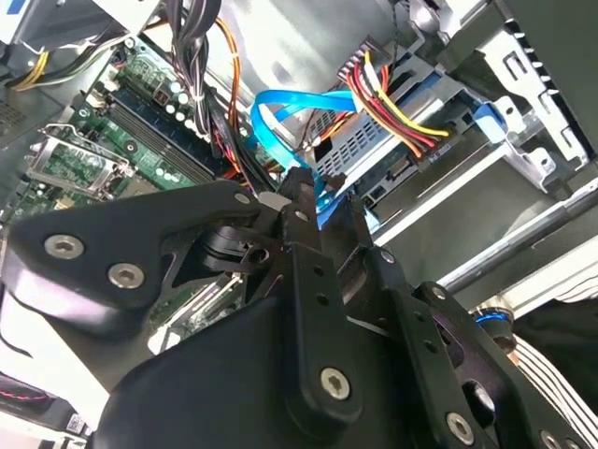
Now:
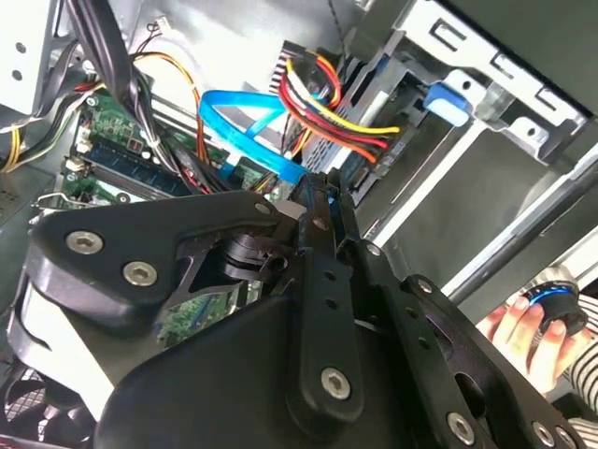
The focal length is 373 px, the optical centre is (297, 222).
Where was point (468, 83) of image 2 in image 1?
[511, 109]
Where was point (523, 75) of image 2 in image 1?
[557, 113]
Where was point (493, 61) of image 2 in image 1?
[540, 96]
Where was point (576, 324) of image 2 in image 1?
[505, 348]
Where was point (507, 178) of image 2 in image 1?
[503, 200]
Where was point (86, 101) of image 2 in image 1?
[125, 41]
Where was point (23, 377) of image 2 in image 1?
out of view
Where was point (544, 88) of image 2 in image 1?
[568, 127]
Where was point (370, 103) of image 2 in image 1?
[425, 107]
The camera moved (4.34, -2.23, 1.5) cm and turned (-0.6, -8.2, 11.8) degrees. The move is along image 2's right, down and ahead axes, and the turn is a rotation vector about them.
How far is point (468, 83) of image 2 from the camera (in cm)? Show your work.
In image 1: (511, 109)
Lens distortion: small
Without the rotation = (511, 109) rotated by (0.6, 8.2, -11.8) degrees = (557, 42)
Shift in x = 557 - 468 = 89 px
Pixels from centre = 557 - 297 = 260 px
Depth = (focal length * move right - pixels from centre * move ahead) / shift = (373 * 4.34 - 260 * 1.5) / 89 = (1618.82 - 390) / 89 = 1228.82 / 89 = 13.8 cm
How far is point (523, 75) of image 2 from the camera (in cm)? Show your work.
In image 1: (557, 113)
Lens distortion: small
Without the rotation = (557, 113) rotated by (0.6, 8.2, -11.8) degrees = (613, 33)
Shift in x = 613 - 523 = 90 px
Pixels from centre = 613 - 297 = 316 px
Depth = (focal length * move right - pixels from centre * move ahead) / shift = (373 * 4.34 - 316 * 1.5) / 90 = (1618.82 - 474) / 90 = 1144.82 / 90 = 12.7 cm
